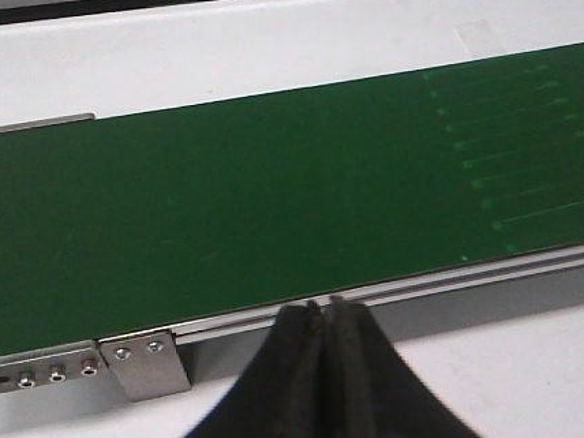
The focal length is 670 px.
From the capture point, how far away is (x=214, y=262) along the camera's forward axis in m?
0.345

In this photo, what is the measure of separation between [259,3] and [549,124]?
0.971ft

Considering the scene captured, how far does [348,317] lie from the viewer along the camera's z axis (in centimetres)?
11.1

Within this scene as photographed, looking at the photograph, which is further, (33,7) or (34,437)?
(33,7)

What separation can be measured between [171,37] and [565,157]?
33.7 cm

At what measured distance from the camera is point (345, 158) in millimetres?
383

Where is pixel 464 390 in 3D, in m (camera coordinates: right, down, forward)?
(0.095, 0.095, 0.370)

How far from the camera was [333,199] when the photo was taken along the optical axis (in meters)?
0.365

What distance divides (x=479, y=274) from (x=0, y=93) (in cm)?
39.1

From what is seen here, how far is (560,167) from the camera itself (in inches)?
14.59

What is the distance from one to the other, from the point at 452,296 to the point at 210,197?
0.518 feet

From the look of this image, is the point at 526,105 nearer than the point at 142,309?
No

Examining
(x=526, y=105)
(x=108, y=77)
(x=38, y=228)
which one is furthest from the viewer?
(x=108, y=77)

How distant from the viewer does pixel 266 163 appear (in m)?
0.384

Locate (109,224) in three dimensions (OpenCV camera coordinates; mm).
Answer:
(-97, 3, 363)

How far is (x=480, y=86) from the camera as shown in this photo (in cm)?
41.2

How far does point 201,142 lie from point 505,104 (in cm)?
18.6

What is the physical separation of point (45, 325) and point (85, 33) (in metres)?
0.319

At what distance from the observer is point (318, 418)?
0.340 feet

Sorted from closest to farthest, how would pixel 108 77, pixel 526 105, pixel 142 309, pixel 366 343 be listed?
pixel 366 343, pixel 142 309, pixel 526 105, pixel 108 77

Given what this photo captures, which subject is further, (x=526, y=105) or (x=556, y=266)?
(x=526, y=105)

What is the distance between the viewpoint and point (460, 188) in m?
0.365

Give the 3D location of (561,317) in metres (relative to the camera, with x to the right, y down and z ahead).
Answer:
(0.159, 0.058, 0.392)
